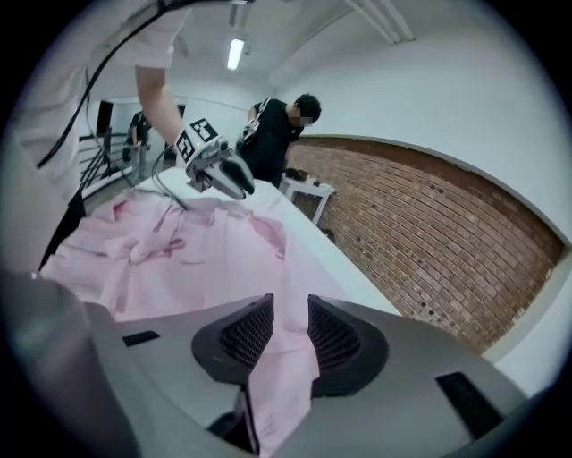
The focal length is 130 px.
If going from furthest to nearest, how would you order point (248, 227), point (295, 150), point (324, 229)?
point (295, 150) > point (324, 229) > point (248, 227)

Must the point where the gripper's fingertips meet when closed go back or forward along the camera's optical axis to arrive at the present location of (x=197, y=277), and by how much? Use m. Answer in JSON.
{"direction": "forward", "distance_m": 0.044}

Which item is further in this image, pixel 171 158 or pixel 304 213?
pixel 171 158

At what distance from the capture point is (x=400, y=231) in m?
0.91

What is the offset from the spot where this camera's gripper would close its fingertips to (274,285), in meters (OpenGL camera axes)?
(-0.014, -0.026, -0.081)

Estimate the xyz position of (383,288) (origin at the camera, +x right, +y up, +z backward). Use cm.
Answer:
(83.7, -50.5, -100.4)

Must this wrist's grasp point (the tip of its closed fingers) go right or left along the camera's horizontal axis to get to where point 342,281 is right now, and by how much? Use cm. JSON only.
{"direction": "right", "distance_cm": 10.2}

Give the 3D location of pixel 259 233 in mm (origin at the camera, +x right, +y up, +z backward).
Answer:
(-64, -3, -289)

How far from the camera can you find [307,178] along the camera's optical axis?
173.1 centimetres

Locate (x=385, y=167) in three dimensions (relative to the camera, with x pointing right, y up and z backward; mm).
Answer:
(869, 576, -1003)

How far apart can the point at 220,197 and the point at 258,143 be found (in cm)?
88.0

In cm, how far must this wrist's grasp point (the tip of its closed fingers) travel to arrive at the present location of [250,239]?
17.4

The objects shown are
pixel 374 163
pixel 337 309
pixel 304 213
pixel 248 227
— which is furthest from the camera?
pixel 304 213

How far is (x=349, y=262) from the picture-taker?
0.28 m

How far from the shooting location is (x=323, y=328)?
0.08 meters

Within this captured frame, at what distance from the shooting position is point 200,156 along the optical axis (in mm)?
224

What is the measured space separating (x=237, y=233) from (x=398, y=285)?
1.27 meters

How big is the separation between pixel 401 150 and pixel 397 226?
663 mm

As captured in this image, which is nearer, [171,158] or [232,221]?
[232,221]

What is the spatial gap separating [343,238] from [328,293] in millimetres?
1335

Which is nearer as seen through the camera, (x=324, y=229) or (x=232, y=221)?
(x=232, y=221)

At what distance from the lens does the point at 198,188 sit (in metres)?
0.30

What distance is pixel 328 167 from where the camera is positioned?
63.47 inches

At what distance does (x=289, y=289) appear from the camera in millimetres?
186

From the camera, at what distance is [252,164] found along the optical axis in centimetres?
110.7

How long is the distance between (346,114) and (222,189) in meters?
1.71

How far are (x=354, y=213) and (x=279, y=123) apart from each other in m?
1.10
